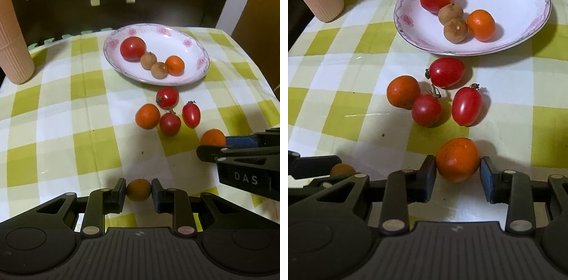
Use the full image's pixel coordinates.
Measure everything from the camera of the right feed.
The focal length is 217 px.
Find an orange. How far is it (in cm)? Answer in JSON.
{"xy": [404, 91], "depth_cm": 19.4}
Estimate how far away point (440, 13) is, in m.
0.22
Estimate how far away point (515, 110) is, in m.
0.19
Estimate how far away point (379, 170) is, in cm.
18.9
